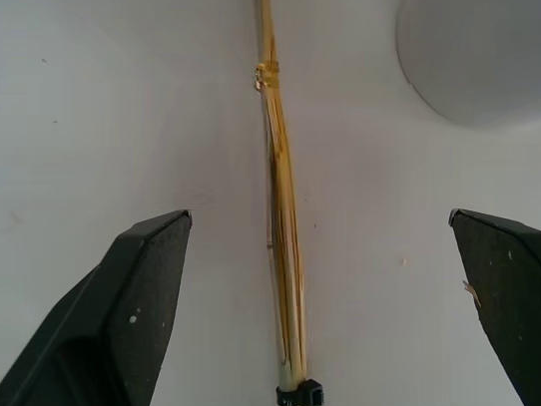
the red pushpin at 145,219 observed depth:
not visible
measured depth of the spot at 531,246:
3 in
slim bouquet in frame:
YES
